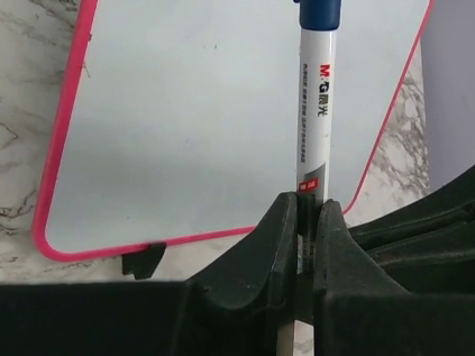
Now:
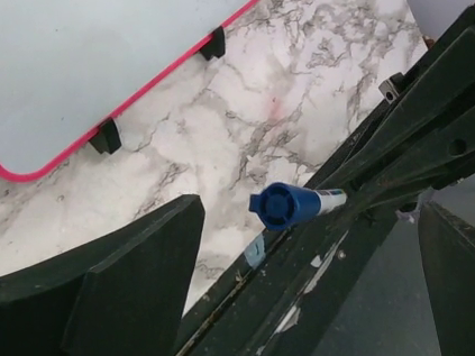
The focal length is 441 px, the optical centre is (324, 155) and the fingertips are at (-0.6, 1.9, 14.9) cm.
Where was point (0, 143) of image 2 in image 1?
[65, 204]
